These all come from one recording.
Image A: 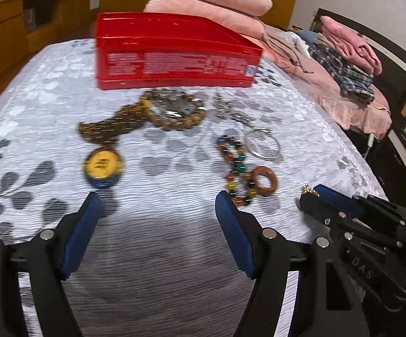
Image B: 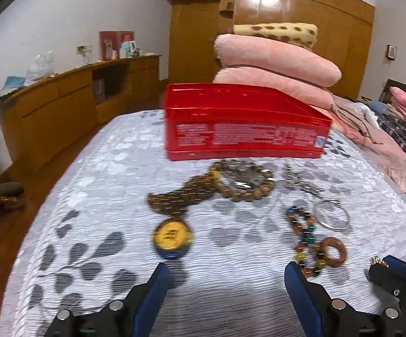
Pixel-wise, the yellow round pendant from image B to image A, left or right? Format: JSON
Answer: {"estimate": "left"}
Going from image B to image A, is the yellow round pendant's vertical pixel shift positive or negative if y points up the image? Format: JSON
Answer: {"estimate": "positive"}
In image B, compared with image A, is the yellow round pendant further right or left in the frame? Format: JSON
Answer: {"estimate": "right"}
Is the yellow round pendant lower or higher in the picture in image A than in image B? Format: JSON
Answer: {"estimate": "higher"}
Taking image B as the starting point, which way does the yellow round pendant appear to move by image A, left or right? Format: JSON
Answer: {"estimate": "left"}
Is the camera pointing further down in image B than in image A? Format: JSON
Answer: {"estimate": "no"}
